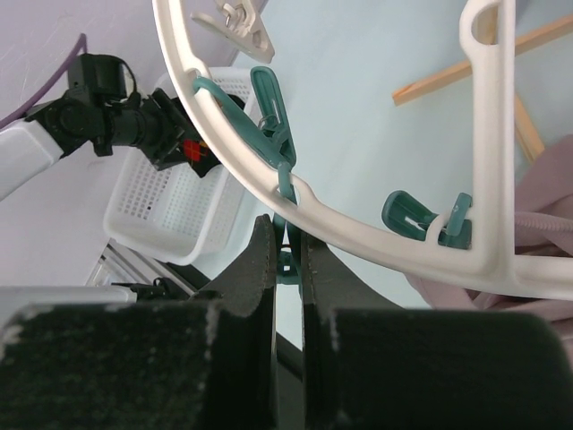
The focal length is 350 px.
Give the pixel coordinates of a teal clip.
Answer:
(273,117)

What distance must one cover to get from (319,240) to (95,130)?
17.73 inches

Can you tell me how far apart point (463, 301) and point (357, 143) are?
1.042 ft

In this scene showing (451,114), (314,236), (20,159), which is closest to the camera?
(314,236)

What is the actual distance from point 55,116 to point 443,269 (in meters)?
0.474

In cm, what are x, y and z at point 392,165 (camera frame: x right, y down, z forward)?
(16.7, -7.2, 58.7)

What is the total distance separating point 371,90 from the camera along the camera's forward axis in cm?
65.7

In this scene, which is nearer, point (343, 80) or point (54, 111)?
point (54, 111)

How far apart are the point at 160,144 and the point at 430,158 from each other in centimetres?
41.7

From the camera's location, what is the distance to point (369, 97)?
0.654 metres

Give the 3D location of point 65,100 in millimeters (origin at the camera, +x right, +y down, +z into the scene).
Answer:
(-270, -132, 449)

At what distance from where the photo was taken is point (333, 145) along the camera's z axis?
65.3 cm

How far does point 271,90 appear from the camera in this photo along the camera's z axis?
0.476ft

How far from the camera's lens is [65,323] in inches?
1.46

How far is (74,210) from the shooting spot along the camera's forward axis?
2.330 ft

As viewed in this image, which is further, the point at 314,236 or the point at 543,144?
the point at 543,144

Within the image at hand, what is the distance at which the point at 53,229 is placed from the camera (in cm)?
69.5

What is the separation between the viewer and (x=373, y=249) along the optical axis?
11.9cm
